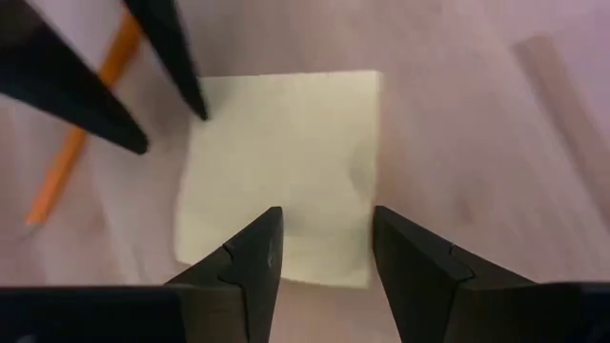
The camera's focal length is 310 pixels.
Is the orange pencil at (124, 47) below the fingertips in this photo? no
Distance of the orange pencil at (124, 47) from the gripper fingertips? 124 mm
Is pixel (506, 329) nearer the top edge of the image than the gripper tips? no
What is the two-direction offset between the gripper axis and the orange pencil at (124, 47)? left 93 mm, up 59 mm
